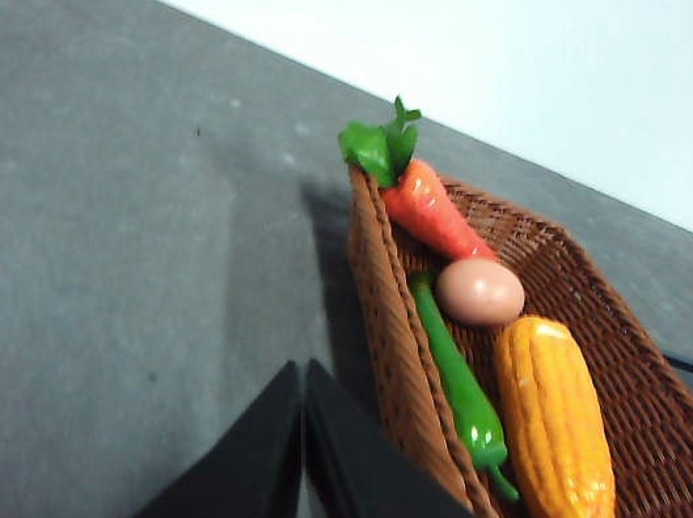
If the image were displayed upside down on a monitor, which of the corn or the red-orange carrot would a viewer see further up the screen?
the corn
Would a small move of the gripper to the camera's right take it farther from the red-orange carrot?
no
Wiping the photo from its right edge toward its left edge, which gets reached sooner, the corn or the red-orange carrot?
the corn
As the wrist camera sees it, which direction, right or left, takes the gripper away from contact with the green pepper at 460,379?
left
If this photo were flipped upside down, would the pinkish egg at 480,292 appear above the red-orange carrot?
yes
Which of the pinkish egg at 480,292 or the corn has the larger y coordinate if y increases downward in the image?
the corn
